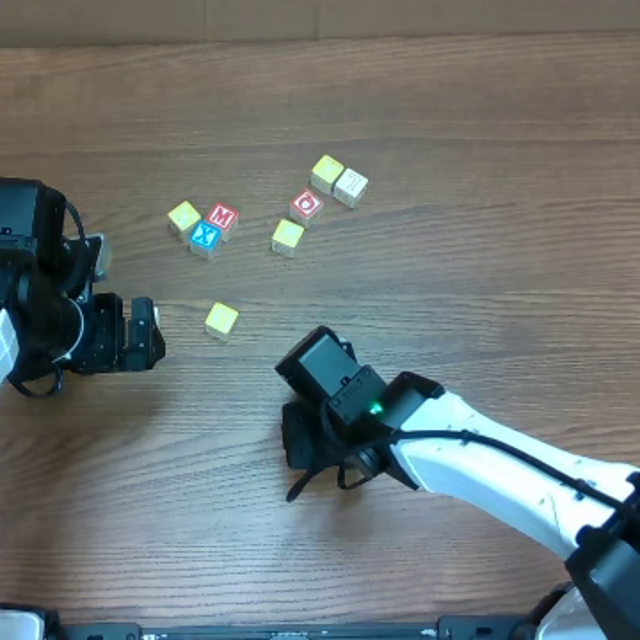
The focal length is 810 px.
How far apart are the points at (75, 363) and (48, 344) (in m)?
0.054
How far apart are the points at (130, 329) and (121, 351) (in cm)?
2.5
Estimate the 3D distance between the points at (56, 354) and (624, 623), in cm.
45.1
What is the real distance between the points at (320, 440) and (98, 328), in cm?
23.5
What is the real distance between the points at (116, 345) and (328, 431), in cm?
21.0
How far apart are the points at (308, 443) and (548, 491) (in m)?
0.326
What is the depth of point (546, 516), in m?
0.480
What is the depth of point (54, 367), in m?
0.711
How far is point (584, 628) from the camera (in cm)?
57.8
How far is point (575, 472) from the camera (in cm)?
48.9
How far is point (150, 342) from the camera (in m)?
0.713
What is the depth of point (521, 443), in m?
0.532
